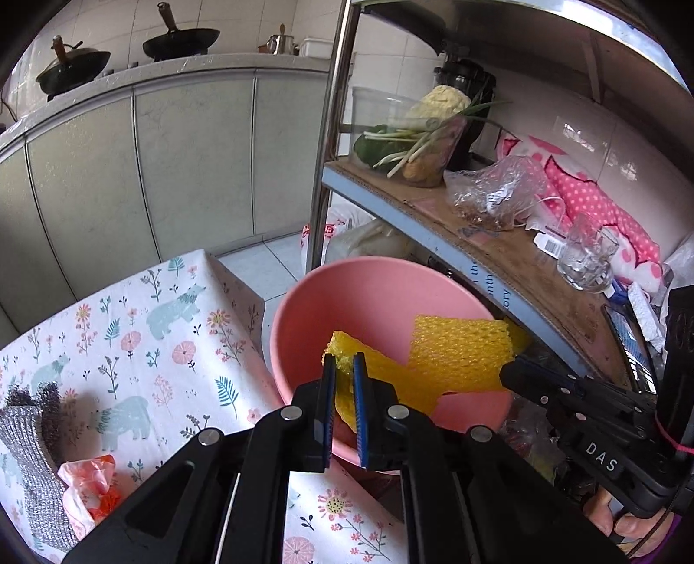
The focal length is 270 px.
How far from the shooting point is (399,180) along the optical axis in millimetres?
417

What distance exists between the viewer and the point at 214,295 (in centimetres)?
22.4

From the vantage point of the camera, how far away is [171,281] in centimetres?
22.8

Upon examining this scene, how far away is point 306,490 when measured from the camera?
0.418 feet

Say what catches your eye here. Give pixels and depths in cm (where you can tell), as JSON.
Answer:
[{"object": "pink bin", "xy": [373, 299], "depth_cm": 31.2}, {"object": "yellow foam net", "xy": [407, 385]}]

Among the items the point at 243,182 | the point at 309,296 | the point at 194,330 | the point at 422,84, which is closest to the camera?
the point at 194,330

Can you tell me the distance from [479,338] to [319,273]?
0.515 ft

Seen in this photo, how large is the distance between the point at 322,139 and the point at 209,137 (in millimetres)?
473

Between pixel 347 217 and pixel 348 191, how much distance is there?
0.457m

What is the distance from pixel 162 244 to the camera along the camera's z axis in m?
0.778

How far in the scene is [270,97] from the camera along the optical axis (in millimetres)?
680

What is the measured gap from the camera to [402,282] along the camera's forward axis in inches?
11.95

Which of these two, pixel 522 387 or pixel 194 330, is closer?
pixel 522 387

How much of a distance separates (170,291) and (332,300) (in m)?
0.168

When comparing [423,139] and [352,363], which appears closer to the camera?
[352,363]

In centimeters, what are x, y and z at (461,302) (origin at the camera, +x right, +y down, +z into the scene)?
(13.1, 0.8, 28.1)

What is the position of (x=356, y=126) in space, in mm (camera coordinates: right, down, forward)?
(21, -296, 400)

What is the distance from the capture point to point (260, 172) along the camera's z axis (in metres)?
0.865
